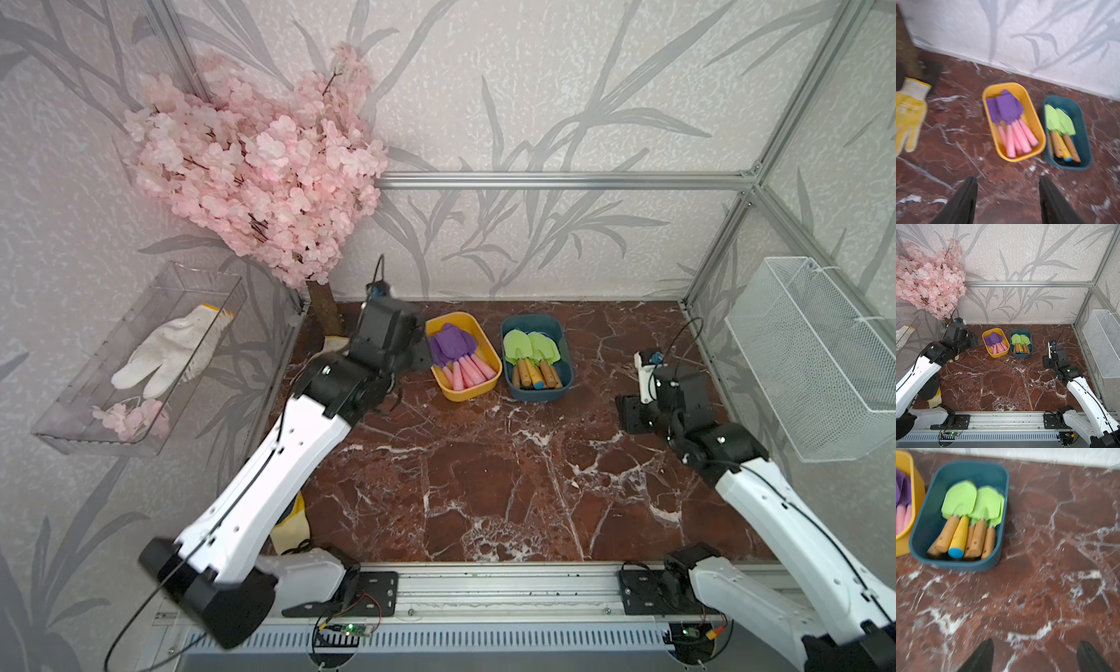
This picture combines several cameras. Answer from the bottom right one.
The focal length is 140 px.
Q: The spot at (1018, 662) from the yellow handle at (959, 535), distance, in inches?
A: 9.8
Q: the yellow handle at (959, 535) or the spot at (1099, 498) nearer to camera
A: yellow handle at (959, 535)
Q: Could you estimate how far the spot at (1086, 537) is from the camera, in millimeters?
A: 323
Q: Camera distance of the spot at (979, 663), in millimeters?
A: 76
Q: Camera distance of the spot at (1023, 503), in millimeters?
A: 387
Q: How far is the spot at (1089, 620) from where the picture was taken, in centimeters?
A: 25.4
